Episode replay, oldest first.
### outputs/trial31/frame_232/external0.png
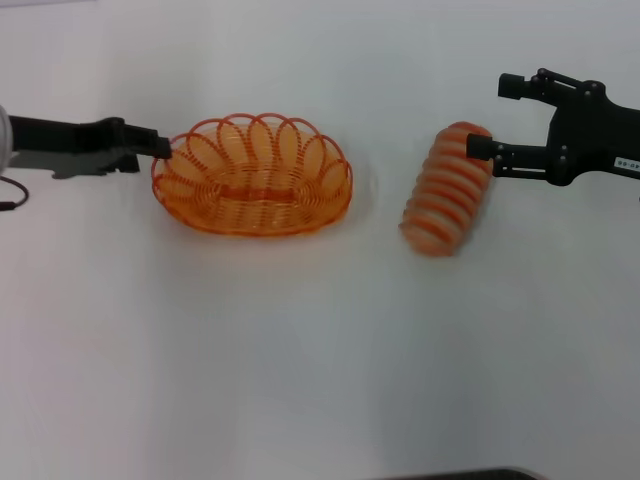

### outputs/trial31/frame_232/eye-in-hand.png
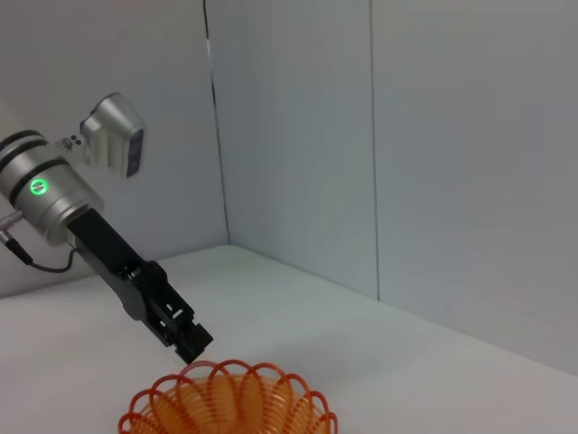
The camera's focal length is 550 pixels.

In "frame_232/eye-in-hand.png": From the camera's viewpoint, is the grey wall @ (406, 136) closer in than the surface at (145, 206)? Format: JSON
{"result": true}

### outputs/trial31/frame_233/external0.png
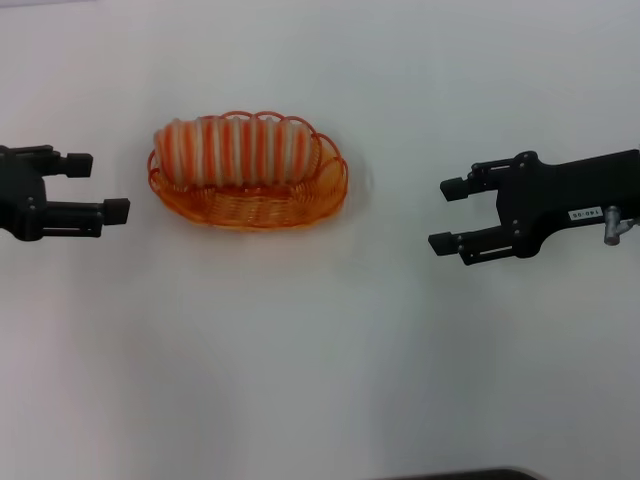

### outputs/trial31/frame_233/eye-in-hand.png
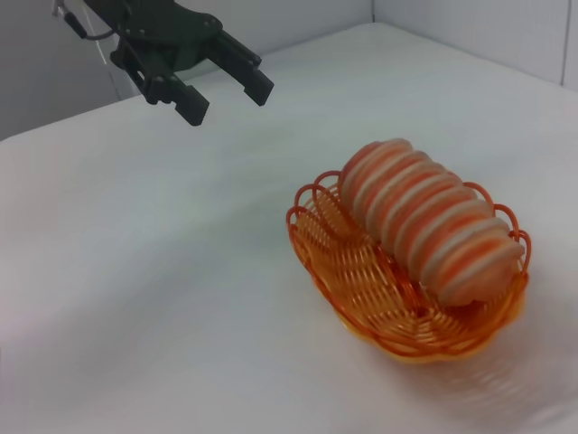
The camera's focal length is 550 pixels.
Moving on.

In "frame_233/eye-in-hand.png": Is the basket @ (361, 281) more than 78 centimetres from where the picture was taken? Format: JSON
{"result": false}

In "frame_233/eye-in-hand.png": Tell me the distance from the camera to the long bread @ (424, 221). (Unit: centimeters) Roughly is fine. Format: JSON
{"result_cm": 32}

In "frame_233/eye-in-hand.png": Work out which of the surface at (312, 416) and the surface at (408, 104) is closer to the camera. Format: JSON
{"result": "surface at (312, 416)"}

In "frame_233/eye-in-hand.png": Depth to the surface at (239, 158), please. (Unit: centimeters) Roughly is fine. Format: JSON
{"result_cm": 56}

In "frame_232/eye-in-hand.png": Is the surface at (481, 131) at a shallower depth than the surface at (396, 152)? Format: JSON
{"result": true}

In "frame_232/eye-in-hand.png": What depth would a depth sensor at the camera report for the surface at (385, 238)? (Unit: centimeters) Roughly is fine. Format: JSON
{"result_cm": 63}

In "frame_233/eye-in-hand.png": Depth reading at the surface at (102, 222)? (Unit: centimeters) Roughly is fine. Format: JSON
{"result_cm": 50}

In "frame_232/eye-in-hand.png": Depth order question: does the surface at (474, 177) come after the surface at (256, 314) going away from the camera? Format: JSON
{"result": false}

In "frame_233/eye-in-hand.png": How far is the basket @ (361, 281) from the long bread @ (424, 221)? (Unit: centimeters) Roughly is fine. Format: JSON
{"result_cm": 6}

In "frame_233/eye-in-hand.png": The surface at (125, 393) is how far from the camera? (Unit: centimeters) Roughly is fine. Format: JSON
{"result_cm": 33}

